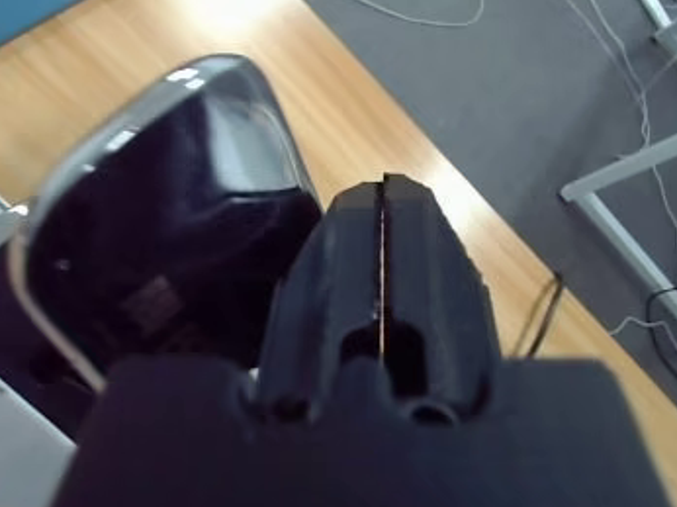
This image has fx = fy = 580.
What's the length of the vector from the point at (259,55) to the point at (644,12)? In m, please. 2.75
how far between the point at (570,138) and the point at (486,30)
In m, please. 0.47
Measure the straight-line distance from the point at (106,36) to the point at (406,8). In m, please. 1.53
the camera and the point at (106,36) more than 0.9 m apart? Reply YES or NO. NO
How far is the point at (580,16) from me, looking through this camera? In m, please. 2.28
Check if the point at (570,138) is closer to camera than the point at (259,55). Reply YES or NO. NO
